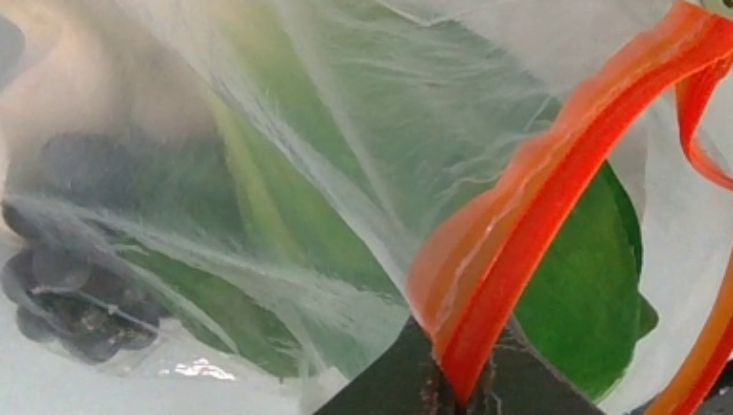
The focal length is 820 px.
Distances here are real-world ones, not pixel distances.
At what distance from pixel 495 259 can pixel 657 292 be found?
0.38 meters

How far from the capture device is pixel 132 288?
1.129 ft

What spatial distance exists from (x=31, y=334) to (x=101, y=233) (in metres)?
0.05

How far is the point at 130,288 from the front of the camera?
34.4 centimetres

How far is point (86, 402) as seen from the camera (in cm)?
36.2

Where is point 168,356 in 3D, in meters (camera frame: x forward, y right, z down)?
(0.366, -0.083, 0.064)

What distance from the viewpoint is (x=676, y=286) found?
45.0 centimetres

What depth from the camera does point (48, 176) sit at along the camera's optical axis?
1.097 feet

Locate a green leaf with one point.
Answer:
(585, 286)

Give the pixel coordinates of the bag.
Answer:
(233, 73)

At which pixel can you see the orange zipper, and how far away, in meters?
(556, 160), 0.104 meters

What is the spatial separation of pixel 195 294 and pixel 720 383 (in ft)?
1.03

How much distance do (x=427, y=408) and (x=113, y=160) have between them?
0.27m

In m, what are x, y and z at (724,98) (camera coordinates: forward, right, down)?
(0.447, 0.205, -0.063)

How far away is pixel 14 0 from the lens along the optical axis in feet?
1.07

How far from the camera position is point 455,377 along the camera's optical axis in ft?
0.32

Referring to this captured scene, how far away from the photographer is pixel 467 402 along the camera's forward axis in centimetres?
9.3
